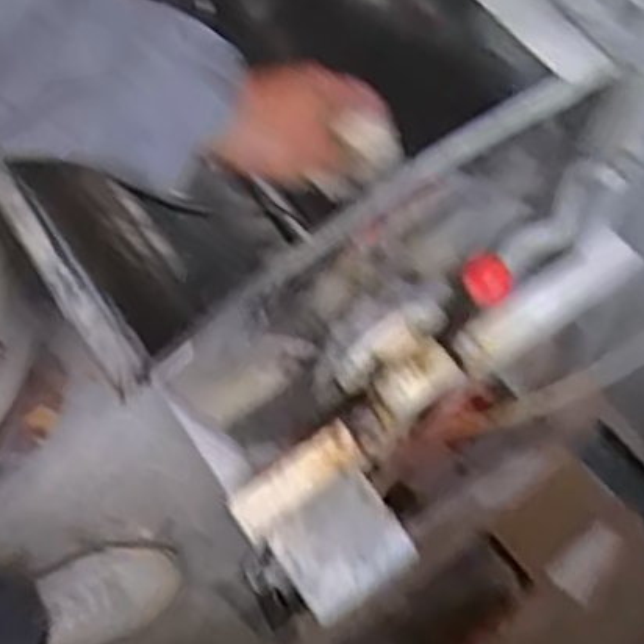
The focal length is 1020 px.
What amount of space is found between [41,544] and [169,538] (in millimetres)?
161

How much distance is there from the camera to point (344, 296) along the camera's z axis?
0.75 m

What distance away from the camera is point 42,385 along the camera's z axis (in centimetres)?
118.4

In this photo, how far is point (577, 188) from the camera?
0.72 meters

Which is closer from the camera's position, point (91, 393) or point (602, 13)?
point (602, 13)

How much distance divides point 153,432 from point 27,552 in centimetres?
20.6

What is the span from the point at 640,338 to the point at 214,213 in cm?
41.6

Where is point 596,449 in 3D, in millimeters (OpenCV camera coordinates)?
(329, 152, 1249)

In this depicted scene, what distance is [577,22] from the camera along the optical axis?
61.5 centimetres

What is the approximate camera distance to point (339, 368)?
75.9 cm

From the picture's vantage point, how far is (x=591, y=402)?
1.24m

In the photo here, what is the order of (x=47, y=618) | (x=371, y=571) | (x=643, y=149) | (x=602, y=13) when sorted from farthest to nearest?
(x=47, y=618) → (x=371, y=571) → (x=643, y=149) → (x=602, y=13)

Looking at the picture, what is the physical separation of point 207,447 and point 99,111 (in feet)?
1.40

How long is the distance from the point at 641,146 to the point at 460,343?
207mm

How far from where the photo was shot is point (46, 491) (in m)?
1.29

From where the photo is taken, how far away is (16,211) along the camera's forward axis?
0.59 m

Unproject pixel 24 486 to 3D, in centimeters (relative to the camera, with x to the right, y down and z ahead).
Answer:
(-37.4, 20.6, 129.0)

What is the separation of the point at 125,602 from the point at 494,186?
70.4 cm

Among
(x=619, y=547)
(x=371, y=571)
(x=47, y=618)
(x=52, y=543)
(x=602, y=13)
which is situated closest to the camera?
(x=602, y=13)

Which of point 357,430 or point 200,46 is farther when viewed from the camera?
point 357,430

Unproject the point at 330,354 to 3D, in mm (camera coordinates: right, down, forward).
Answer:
(6, 23, 755)

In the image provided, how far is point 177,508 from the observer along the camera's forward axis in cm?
126.7

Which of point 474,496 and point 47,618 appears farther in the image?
point 47,618
